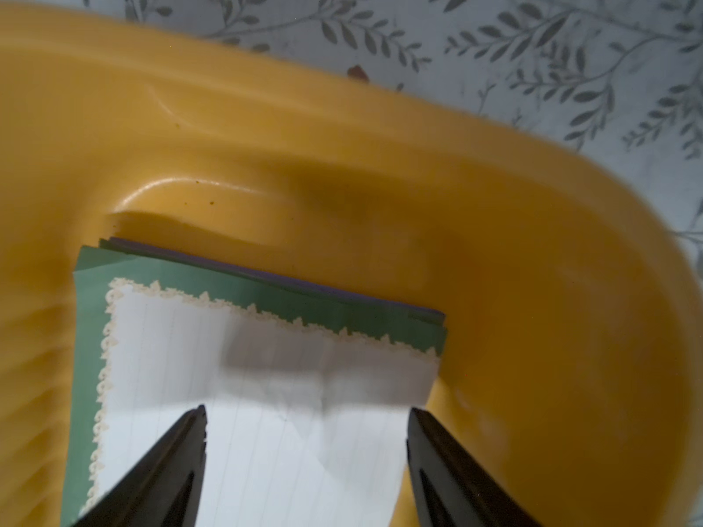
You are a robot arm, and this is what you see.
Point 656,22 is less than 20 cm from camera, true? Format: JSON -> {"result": true}
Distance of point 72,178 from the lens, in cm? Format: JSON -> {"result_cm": 7.7}
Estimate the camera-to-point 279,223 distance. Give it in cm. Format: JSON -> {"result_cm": 10.2}
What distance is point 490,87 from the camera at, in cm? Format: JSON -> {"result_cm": 10.9}
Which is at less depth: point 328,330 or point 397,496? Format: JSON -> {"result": "point 328,330"}
